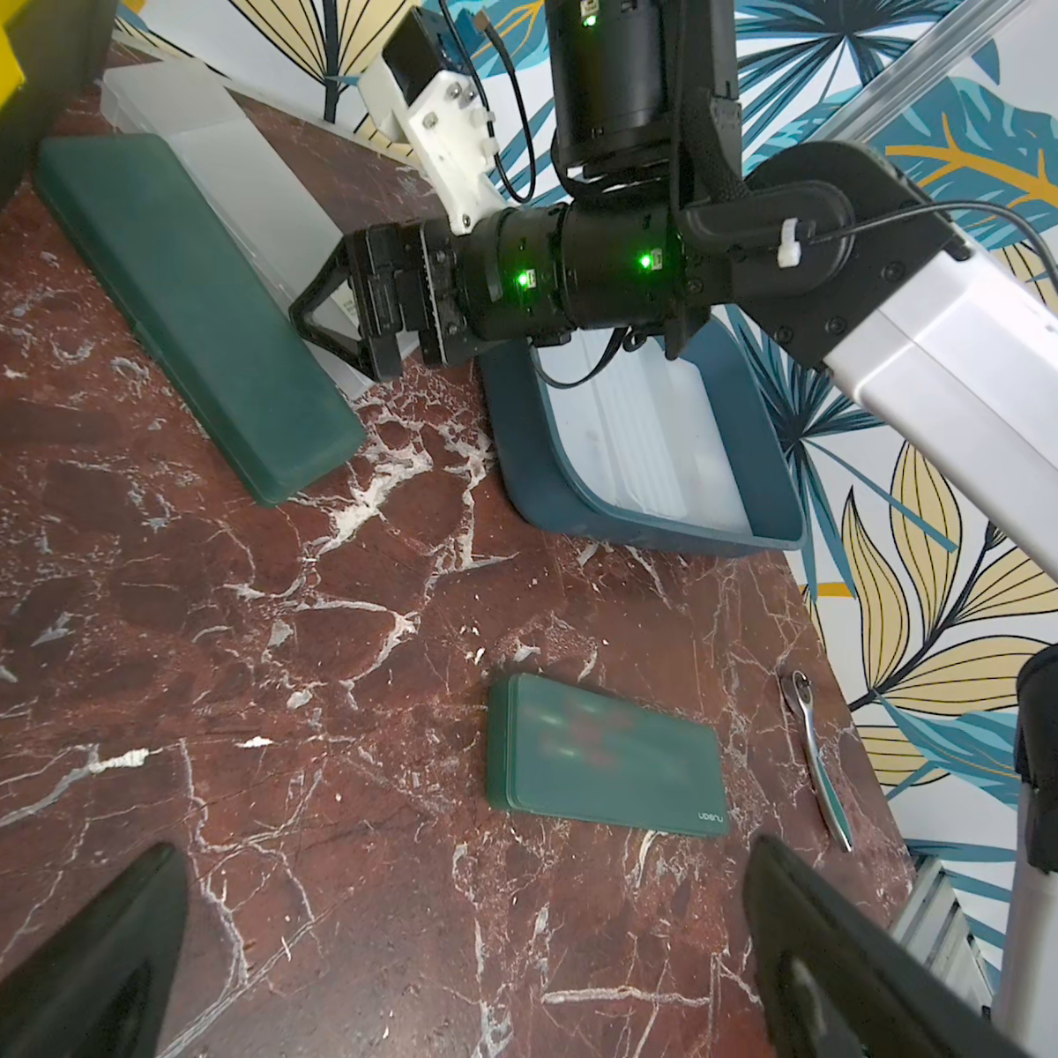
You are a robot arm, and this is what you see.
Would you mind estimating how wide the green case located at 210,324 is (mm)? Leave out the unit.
74
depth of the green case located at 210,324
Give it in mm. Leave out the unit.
307
